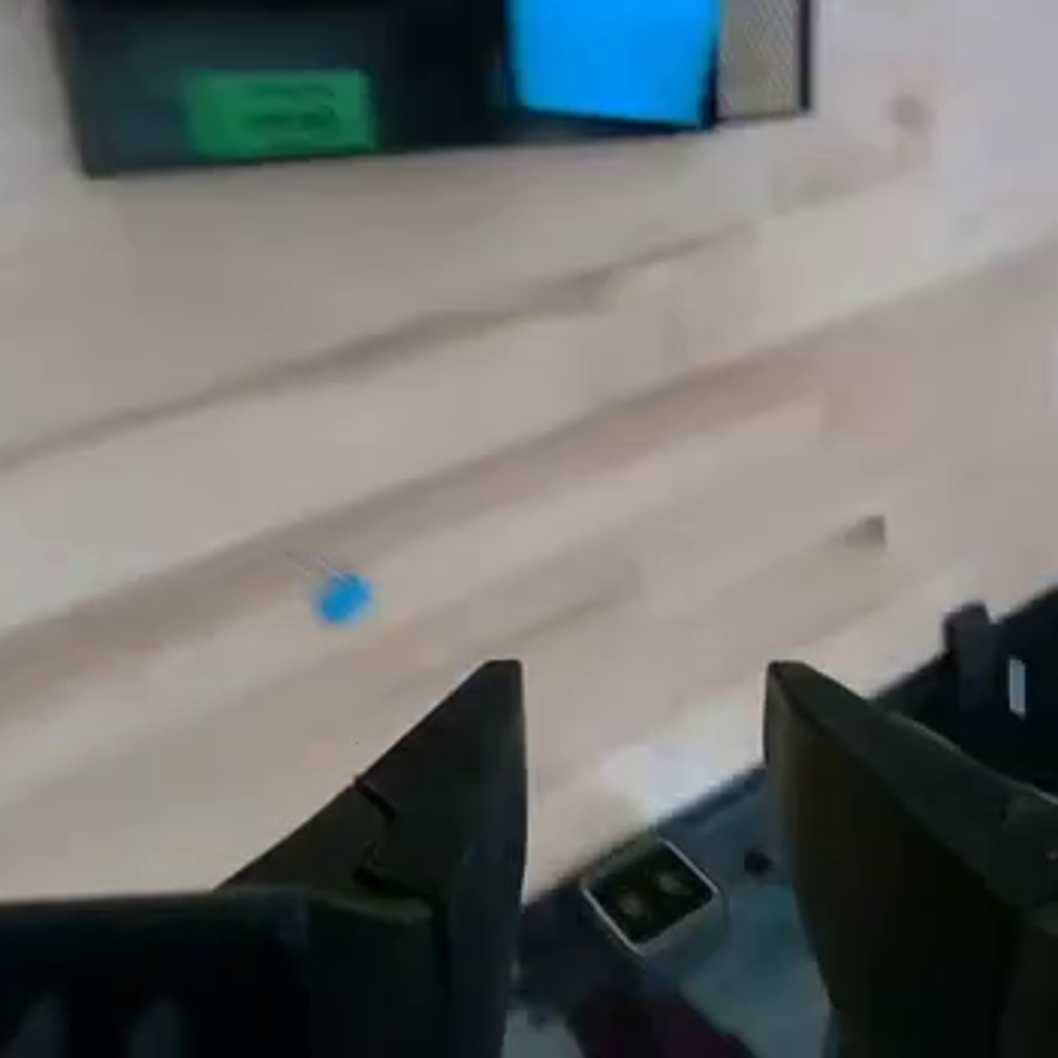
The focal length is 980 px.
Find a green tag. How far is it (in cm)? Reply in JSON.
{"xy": [266, 113], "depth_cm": 25.9}
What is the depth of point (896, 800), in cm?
7.3
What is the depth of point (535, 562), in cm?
35.0
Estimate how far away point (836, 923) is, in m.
0.085
